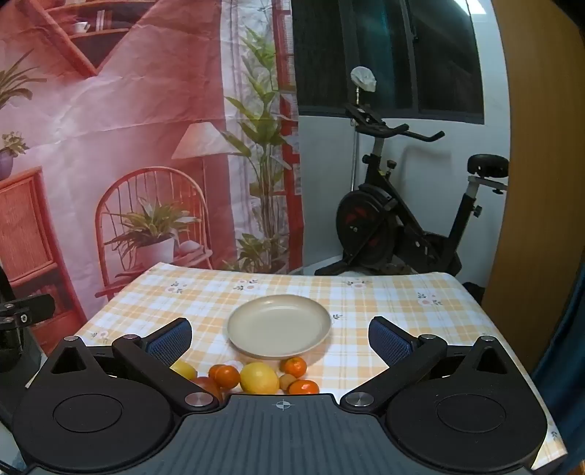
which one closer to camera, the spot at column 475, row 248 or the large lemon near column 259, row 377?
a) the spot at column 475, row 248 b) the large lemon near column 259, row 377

b) the large lemon near column 259, row 377

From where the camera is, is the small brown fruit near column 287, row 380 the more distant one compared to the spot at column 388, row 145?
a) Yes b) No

b) No

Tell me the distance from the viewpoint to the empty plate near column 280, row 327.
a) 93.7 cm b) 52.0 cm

b) 52.0 cm

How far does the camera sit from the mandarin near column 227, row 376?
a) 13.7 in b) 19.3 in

a) 13.7 in

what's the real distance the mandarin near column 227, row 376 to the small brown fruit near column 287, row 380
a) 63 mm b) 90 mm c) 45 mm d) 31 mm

b) 90 mm

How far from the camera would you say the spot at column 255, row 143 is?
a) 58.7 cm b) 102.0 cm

b) 102.0 cm

